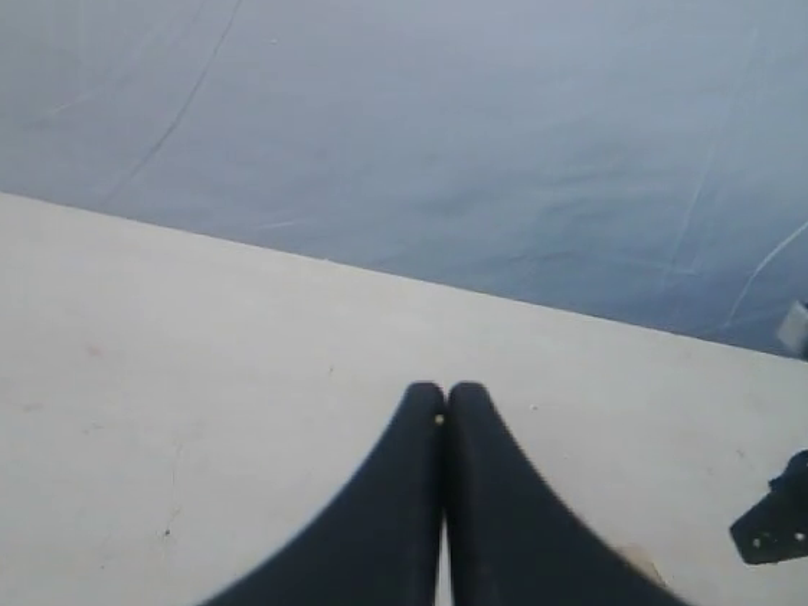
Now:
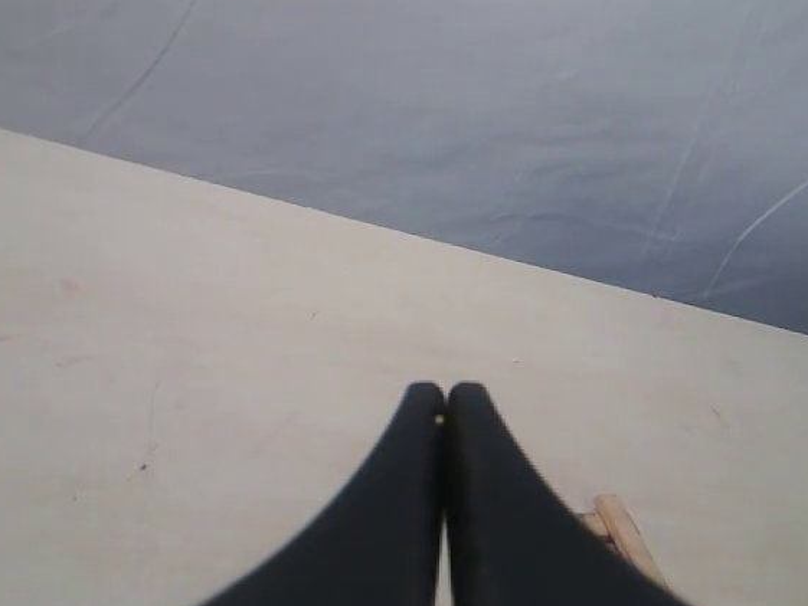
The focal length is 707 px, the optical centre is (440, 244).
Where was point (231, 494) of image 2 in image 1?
[253, 557]
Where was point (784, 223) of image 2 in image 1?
[800, 254]
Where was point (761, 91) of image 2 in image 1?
[768, 125]
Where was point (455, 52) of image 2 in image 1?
[462, 101]
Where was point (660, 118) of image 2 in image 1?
[668, 156]
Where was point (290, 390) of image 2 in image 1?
[309, 448]
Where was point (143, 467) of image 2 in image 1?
[166, 532]
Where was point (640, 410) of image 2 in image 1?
[662, 454]
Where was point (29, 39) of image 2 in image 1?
[51, 110]
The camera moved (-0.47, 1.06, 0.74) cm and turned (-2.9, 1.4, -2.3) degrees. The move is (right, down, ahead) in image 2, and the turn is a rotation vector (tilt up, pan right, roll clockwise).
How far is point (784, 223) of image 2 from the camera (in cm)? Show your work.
Match in image 1: (800, 254)
Lens distortion: small
With the camera's turn undone = (800, 254) rotated by (2.9, -1.4, 2.3) degrees = (779, 232)
Disparity in y = 232 - 223 = 9 px, too small to triangulate
Depth by eye ≈ 96.9 cm
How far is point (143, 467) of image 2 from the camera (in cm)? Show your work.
Match in image 1: (166, 532)
Lens distortion: small
With the camera's turn undone = (166, 532) rotated by (2.9, -1.4, 2.3) degrees = (141, 482)
Disparity in y = 482 - 467 = 15 px
Pixels from centre = 482 - 244 = 238 px
Depth = (focal length · move down - pixels from centre · move ahead) / disparity = (707 · 1.06 - 238 · 0.74) / 15 = (749.42 - 176.12) / 15 = 573.3 / 15 = 38.2 cm
